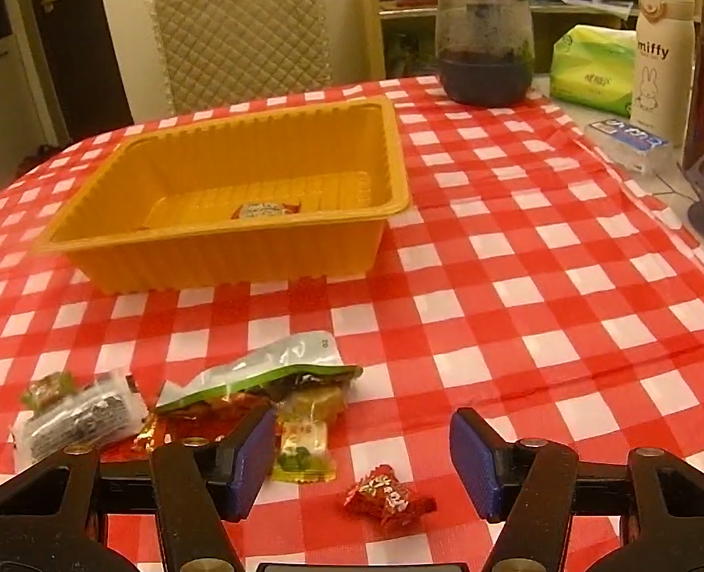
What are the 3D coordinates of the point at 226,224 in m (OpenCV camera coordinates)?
(-0.078, -0.038, 0.323)

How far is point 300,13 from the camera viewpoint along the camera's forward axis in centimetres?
117.0

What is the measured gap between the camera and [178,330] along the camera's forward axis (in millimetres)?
349

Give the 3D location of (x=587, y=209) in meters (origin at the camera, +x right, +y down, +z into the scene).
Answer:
(0.194, -0.063, 0.405)

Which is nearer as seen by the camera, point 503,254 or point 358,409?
point 358,409

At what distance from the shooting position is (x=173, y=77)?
1203 mm

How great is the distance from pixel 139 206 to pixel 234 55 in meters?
0.884

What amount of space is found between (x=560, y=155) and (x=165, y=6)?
106.7 centimetres

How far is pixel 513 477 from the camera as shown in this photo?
90mm

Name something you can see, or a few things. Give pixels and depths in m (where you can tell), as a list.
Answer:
- dark glass jar [481, 42]
- white Miffy bottle [662, 56]: 0.445 m
- dark clear-wrapped packet [78, 421]
- yellow-wrapped cake [303, 439]: 0.254 m
- orange plastic tray [193, 254]: 0.350 m
- small red candy [389, 499]: 0.213 m

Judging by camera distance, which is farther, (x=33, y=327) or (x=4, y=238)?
(x=4, y=238)

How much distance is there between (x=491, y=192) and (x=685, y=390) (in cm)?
24.6

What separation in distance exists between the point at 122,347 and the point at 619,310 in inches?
13.11

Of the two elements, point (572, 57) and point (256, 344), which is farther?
point (572, 57)

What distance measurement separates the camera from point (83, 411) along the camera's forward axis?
10.47 inches

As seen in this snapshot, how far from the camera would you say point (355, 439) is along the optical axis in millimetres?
264

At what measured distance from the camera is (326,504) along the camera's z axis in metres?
0.235

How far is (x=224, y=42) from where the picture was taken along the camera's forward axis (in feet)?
3.887
